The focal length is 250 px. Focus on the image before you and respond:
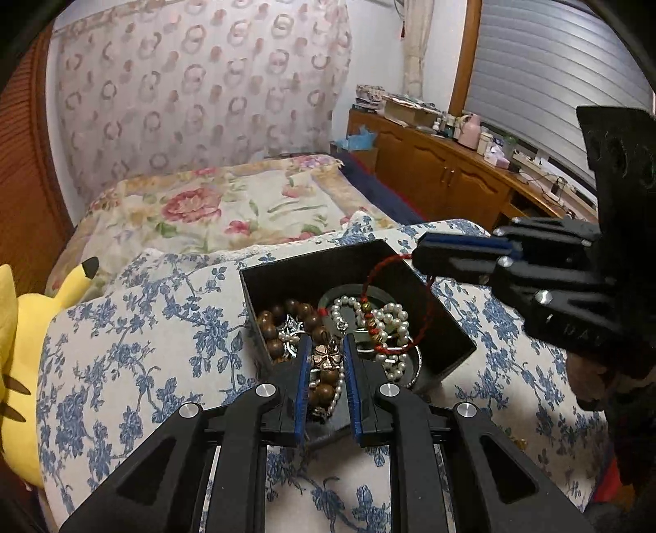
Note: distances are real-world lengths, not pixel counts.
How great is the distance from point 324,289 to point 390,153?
1752mm

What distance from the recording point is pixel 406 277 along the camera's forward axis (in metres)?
0.20

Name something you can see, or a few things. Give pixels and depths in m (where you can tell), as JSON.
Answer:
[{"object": "cluttered wooden cabinet", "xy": [443, 172], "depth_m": 1.314}, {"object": "blue floral quilt", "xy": [123, 328], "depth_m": 0.181}, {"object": "brown wooden bead bracelet", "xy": [326, 391]}, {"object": "open black box", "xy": [311, 274], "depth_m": 0.209}, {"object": "pearl strand", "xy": [393, 317]}, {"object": "red cord bracelet", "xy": [372, 324]}]

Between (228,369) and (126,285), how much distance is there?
0.49 metres

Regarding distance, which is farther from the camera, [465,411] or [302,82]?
[302,82]

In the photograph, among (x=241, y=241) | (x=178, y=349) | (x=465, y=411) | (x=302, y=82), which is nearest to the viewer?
(x=465, y=411)

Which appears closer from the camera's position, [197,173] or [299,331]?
[299,331]

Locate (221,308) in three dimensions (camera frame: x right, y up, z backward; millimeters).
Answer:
(-99, -27, -219)

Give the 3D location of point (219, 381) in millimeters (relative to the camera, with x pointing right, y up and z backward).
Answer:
(-83, -79, -170)

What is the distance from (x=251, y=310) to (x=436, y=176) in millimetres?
1557

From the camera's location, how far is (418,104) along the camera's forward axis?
134.0 centimetres

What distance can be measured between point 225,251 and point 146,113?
1.53 meters

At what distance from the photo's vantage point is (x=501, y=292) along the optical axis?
9.0cm

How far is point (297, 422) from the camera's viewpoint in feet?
0.23

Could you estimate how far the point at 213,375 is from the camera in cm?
17.3

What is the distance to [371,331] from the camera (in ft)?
0.59

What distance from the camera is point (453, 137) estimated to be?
142.6 centimetres

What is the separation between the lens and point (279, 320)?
20.5 centimetres
